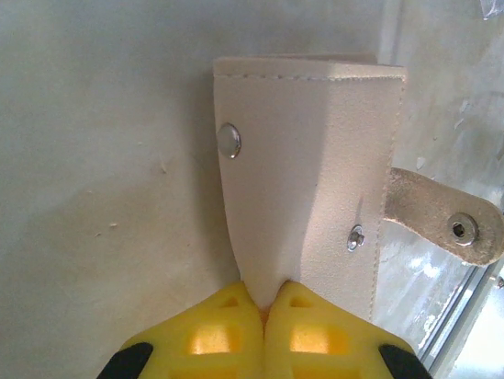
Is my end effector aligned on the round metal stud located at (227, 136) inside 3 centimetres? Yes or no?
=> No
